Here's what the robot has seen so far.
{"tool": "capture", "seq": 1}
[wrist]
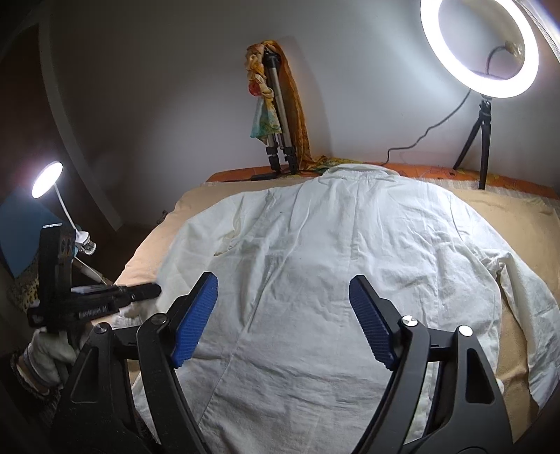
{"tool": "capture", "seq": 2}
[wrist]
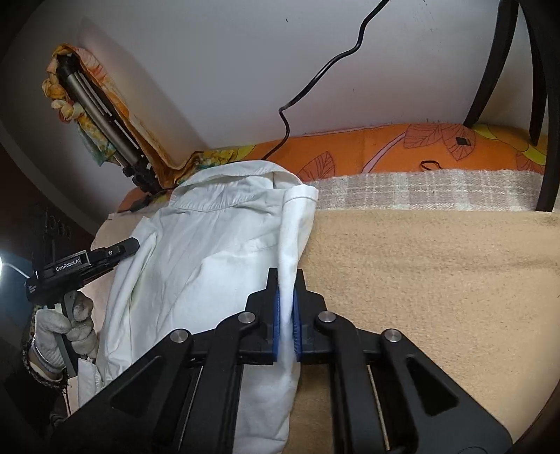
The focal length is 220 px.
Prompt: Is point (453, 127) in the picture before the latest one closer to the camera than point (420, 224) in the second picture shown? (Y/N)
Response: N

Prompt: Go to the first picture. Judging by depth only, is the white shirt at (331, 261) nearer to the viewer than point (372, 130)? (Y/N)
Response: Y

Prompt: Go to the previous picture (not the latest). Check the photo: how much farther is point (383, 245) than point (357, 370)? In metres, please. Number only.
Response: 0.11

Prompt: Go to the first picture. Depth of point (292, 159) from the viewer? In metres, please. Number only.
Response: 0.51

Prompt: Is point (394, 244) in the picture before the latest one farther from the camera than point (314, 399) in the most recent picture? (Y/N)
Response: Y

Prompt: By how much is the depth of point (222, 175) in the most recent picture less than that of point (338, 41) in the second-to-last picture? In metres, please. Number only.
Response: 0.11

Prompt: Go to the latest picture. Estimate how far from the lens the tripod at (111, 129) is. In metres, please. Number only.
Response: 0.22

